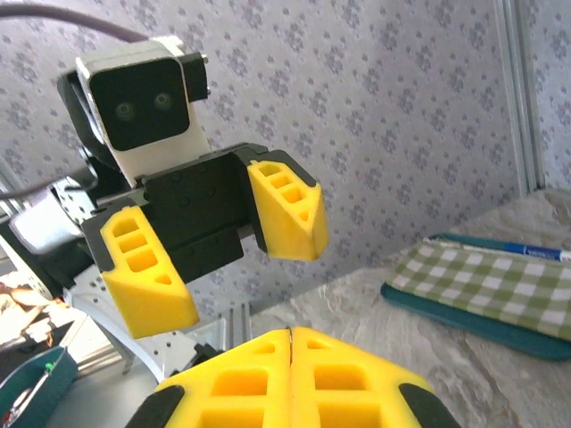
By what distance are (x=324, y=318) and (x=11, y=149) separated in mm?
671

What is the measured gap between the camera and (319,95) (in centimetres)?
69.2

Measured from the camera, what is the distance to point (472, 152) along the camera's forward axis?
2.569 ft

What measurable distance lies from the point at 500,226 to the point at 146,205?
2.420ft

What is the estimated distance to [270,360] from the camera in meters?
0.073

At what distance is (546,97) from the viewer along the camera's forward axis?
700 mm

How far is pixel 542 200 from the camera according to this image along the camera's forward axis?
733 millimetres

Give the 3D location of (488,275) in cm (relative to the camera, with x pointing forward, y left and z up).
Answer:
(59.4, -34.7, -10.6)

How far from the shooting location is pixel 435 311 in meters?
0.572

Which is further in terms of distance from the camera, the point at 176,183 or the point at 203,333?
the point at 203,333

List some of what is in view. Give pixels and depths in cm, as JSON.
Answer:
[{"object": "blue pen", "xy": [535, 252], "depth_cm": 58.8}, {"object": "green checked mat", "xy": [491, 285], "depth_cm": 57.4}]

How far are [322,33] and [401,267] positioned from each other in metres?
0.479

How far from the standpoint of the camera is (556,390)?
409 millimetres

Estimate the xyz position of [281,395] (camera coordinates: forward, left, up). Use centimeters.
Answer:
(6.1, 0.1, -3.2)

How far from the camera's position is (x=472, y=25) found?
2.261ft

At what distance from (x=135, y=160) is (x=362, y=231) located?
2.218 feet

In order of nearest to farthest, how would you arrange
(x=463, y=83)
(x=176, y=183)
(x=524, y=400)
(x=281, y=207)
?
1. (x=281, y=207)
2. (x=176, y=183)
3. (x=524, y=400)
4. (x=463, y=83)

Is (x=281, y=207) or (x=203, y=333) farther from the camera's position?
(x=203, y=333)
